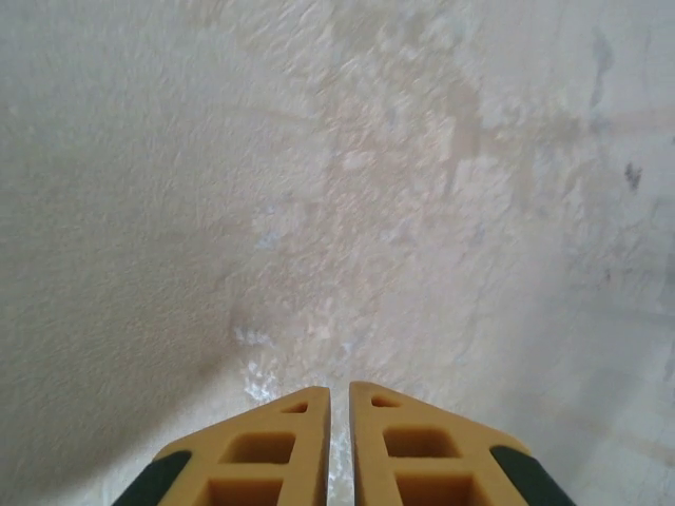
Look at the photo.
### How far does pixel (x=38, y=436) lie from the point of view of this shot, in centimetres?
It's 7.8 cm away.

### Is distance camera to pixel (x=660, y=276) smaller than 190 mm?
No.

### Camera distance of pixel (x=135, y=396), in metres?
About 0.089 m.

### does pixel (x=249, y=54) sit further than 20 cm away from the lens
No.

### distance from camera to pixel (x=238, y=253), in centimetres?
About 10.1 cm from the camera.

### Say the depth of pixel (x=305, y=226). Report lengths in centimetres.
Pixel (x=305, y=226) sits about 11.3 cm away.

